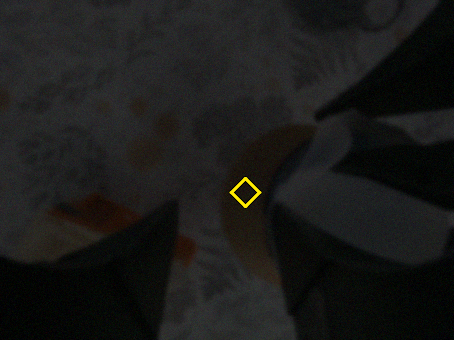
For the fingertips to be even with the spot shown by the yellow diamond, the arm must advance 3.2 cm.
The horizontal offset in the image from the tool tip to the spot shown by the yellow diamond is 1.4 cm to the right.
